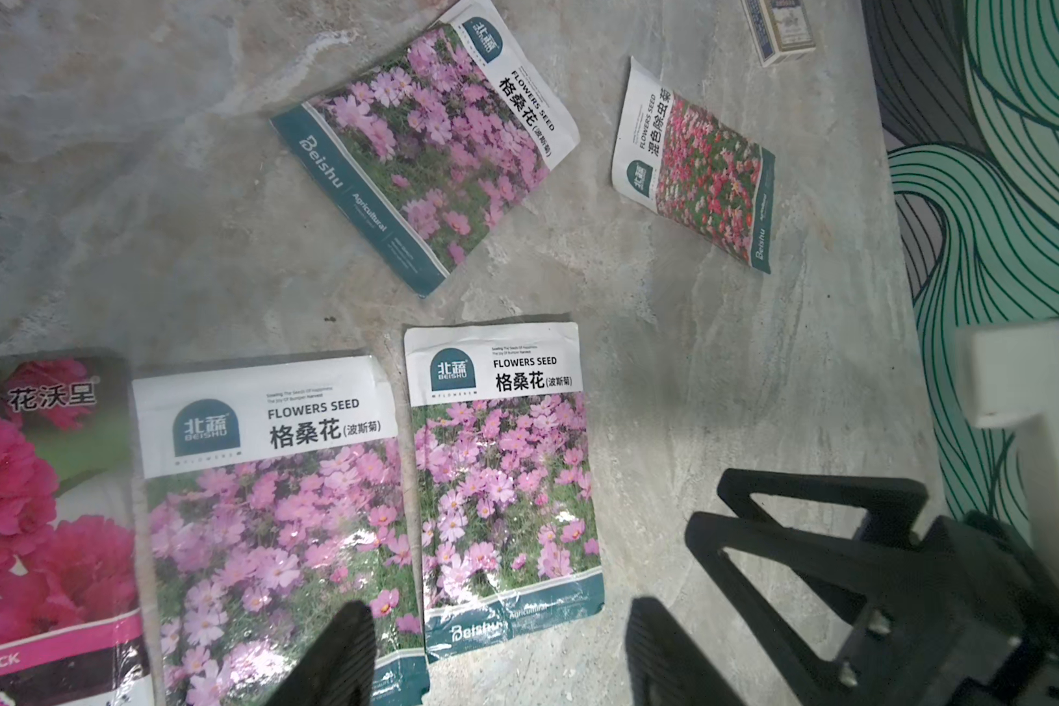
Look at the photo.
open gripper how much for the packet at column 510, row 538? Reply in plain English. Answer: The packet at column 510, row 538 is roughly 4.3 in across.
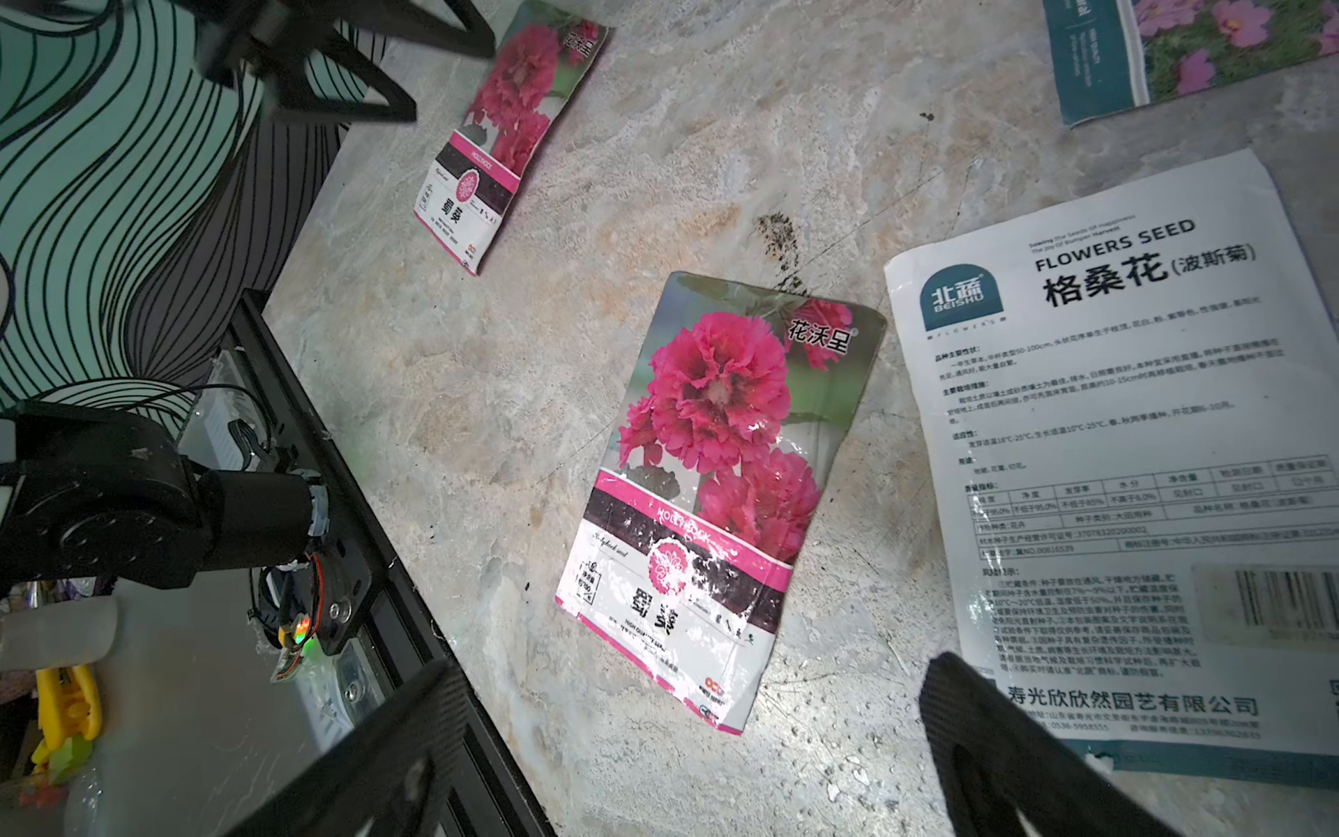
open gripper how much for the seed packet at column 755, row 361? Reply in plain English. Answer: The seed packet at column 755, row 361 is roughly 4.2 in across.
